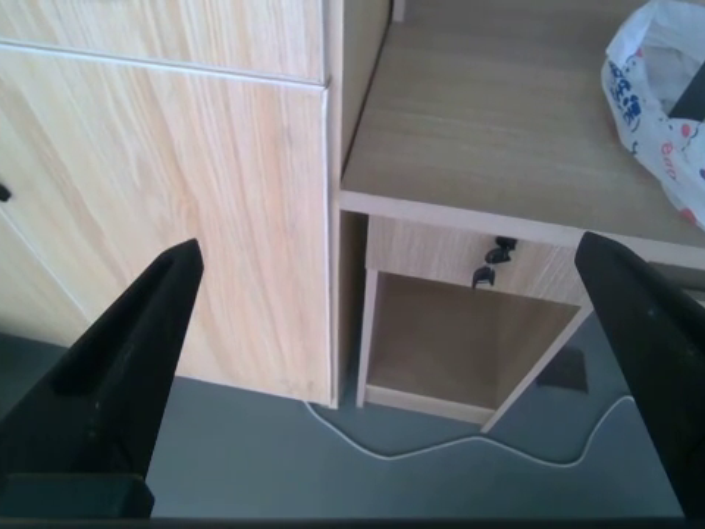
(1) Please tell me the depth of the point at (x=671, y=262) as seen from the camera.
(A) 0.912 m (B) 0.484 m
Solution: B
(2) So how far away from us is the point at (x=416, y=38) in this picture?
(A) 0.333 m (B) 0.648 m (C) 1.262 m (D) 0.171 m
Solution: B
(3) Which one is less deep in the scene, the point at (x=447, y=297) or the point at (x=588, y=43)?
(A) the point at (x=588, y=43) (B) the point at (x=447, y=297)
Solution: A
